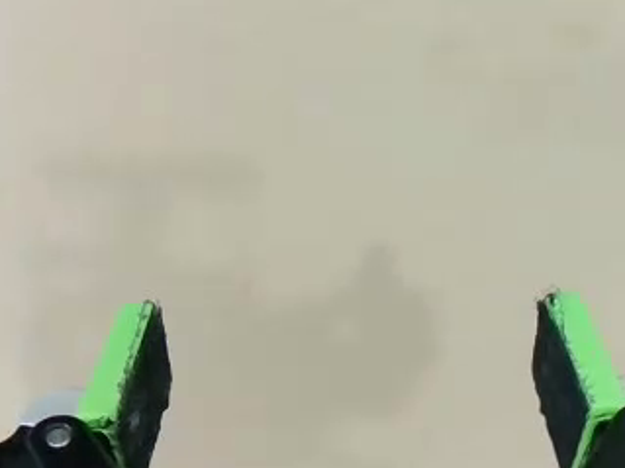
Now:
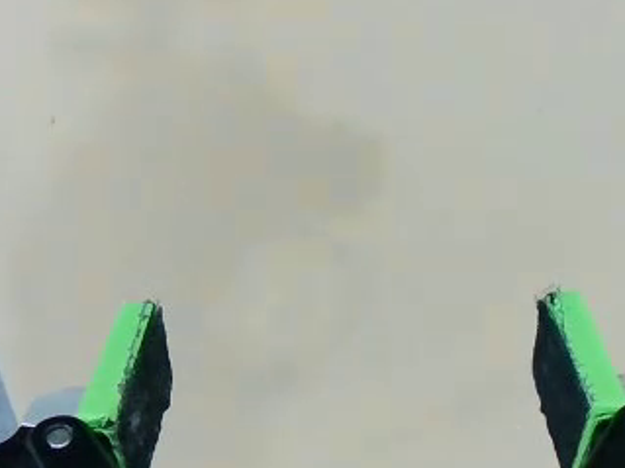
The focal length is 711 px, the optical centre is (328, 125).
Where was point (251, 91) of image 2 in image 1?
[208, 310]
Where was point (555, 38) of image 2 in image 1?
[555, 136]
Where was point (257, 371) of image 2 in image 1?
out of view
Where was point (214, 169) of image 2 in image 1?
[192, 412]
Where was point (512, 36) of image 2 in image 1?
[503, 151]
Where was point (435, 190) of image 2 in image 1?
[466, 364]
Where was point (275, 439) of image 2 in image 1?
out of view
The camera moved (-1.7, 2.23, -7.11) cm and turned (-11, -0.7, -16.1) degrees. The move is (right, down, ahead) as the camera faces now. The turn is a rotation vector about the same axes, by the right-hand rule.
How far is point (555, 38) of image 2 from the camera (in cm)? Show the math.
Match in image 1: (555, 136)
Lens distortion: too large to triangulate
Estimated depth ≈ 34.5 cm
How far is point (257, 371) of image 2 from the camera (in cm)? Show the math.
Match in image 1: out of view, so can't triangulate
Estimated depth ≈ 37.3 cm
